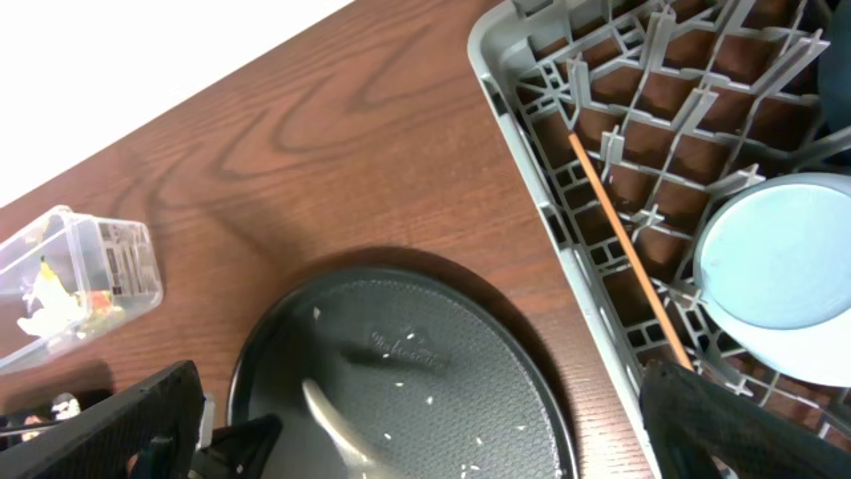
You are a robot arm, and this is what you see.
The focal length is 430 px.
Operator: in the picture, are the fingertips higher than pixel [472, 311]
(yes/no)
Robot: No.
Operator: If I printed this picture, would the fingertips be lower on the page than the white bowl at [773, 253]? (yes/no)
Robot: Yes.
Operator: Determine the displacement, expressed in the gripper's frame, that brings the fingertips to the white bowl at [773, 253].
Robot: Right by 7.4 inches; down by 1.3 inches; forward by 5.3 inches.
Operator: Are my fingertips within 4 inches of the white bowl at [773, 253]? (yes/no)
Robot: No.
